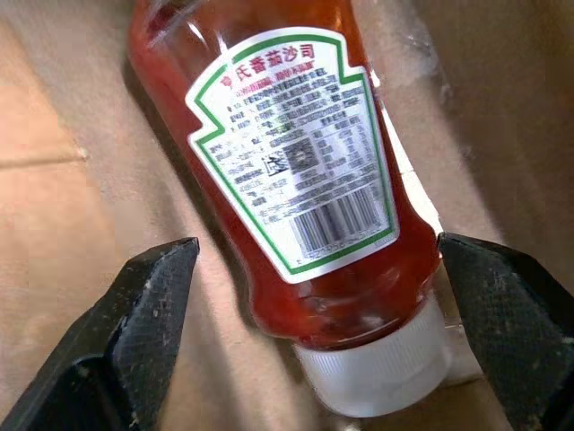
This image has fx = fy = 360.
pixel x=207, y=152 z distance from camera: 9.0 cm
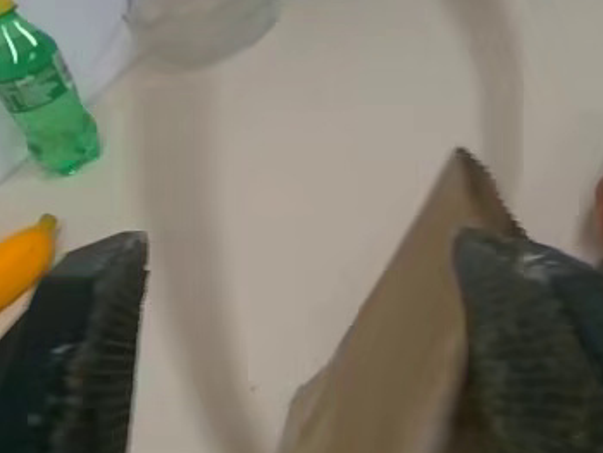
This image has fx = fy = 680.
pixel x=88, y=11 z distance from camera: 67.1 cm
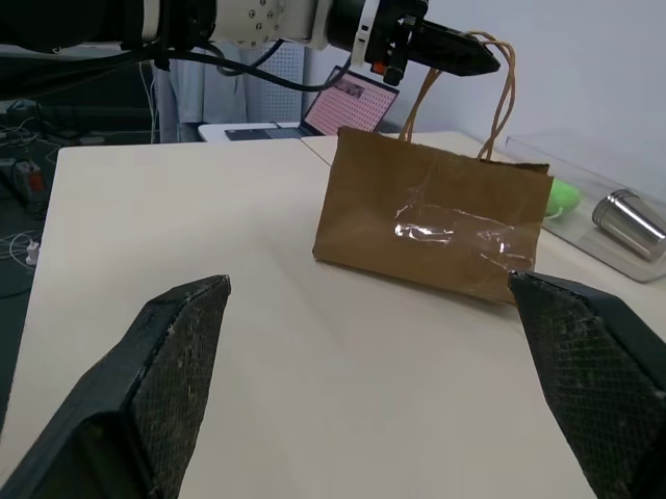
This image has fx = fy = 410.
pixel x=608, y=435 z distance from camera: 6.7 cm
